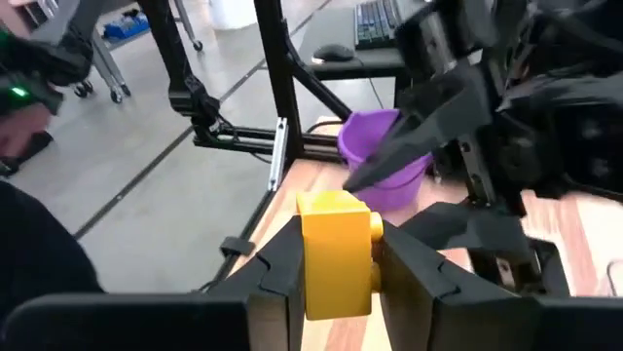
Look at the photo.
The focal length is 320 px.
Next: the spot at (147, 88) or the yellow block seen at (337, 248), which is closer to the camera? The yellow block seen at (337, 248).
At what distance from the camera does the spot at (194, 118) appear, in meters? Roughly 0.759 meters.
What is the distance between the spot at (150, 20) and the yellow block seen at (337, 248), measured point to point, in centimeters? Roughly 76.4 centimeters.
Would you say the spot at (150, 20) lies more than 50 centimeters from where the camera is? Yes.
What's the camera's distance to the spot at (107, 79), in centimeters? Roughly 293.9 centimeters.
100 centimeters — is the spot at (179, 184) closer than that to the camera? No.
